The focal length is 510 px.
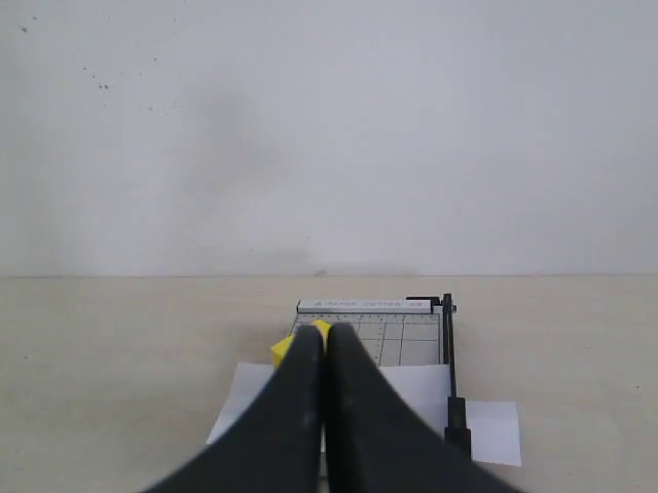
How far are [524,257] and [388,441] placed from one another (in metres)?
0.673

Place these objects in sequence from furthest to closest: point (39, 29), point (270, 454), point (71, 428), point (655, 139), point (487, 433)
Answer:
point (39, 29) > point (655, 139) > point (71, 428) > point (487, 433) > point (270, 454)

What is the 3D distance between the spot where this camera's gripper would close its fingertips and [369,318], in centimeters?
48.3

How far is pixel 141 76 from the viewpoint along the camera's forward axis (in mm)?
701

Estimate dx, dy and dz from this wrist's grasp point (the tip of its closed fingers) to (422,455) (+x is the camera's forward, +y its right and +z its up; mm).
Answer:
(-53, 13, 2)

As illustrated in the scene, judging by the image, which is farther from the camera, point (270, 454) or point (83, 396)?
point (83, 396)

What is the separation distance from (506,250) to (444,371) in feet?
0.861

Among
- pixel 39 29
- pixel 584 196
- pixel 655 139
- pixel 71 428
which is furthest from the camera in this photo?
pixel 39 29

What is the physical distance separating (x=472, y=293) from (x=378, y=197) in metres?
0.180

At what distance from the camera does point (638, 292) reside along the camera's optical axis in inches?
24.89

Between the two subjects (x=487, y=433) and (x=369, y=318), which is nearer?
(x=487, y=433)

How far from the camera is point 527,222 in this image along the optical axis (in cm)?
66.9

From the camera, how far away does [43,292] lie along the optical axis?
860 mm

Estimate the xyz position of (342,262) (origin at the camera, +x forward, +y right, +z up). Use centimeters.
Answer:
(76.1, 2.3, -5.6)

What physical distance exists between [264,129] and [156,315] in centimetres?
31.1

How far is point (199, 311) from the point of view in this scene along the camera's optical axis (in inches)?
28.79

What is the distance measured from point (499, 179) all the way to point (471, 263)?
13.0cm

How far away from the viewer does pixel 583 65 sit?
1.882 ft

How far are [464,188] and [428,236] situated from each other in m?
0.087

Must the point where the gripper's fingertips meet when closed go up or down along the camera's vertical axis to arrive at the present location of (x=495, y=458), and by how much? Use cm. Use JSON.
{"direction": "down", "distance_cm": 17.0}

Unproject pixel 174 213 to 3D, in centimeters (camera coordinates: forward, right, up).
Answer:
(78.9, -23.8, 1.9)

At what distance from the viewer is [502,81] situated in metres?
0.600

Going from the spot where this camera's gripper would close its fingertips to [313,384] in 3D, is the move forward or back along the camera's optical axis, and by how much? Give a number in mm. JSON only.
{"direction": "back", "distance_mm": 32}

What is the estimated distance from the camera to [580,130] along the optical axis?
60.5 cm

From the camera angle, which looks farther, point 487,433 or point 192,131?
point 192,131

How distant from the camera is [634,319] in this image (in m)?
0.586

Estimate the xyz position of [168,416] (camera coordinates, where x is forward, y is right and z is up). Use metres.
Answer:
(0.542, -0.169, -0.203)
